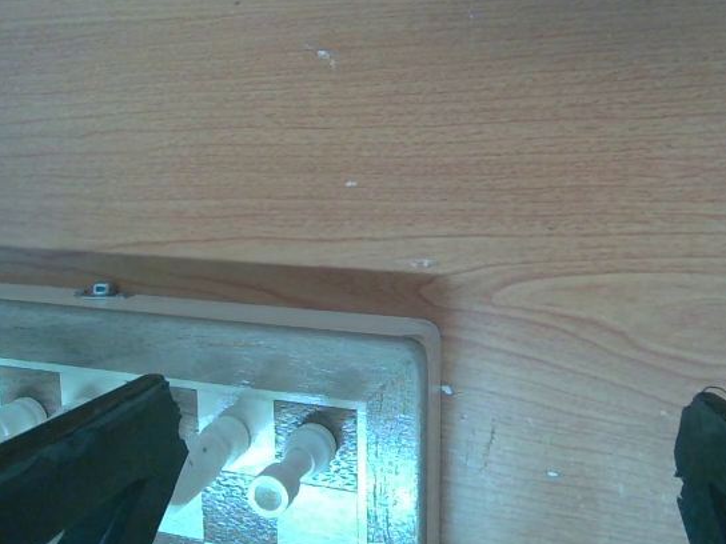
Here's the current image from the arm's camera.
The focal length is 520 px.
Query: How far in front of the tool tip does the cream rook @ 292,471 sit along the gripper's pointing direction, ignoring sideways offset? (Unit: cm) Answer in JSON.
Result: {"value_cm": 3.7}
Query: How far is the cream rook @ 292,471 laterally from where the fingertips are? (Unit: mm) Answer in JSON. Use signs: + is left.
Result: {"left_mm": 42}
